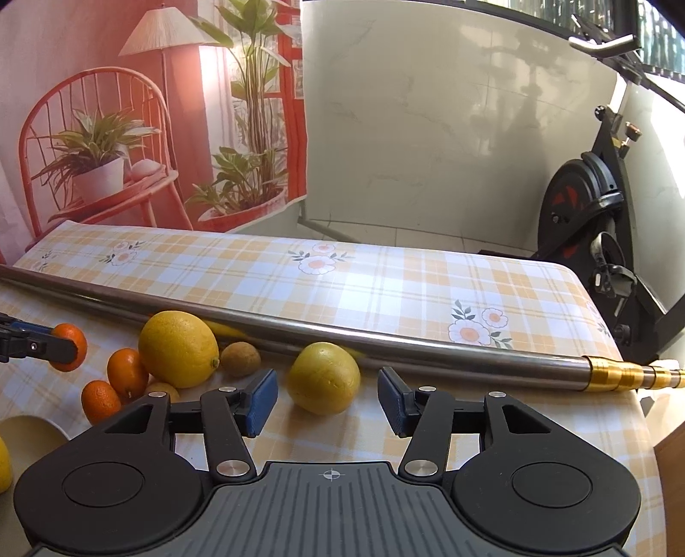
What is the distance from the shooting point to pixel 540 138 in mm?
938

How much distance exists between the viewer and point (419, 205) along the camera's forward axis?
4.148ft

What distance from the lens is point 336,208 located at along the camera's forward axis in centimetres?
133.5

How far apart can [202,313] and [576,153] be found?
4.729ft

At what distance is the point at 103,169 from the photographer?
58.0cm

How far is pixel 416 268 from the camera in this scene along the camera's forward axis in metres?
0.334

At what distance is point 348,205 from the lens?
51.83 inches

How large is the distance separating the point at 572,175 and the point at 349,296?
100.1cm

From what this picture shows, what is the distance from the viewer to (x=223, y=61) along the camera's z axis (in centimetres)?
66.5

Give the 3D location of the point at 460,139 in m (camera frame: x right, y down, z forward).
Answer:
(0.508, -0.614, 1.045)

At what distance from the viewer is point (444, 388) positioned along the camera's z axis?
217 mm

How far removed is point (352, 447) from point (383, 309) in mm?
134

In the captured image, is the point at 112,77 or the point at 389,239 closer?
the point at 112,77

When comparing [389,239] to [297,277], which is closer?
[297,277]

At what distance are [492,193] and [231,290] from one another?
1213mm

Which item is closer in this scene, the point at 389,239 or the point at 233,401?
the point at 233,401

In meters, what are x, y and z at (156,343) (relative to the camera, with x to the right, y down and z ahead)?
(-0.118, 0.030, 0.197)

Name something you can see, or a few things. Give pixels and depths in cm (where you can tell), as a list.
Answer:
- exercise bike [595, 205]: 61.4 cm
- small yellow-green fruit [324, 377]: 18.5 cm
- long steel pole [385, 345]: 21.8 cm
- lemon [3, 465]
- checked tablecloth [364, 282]: 31.5 cm
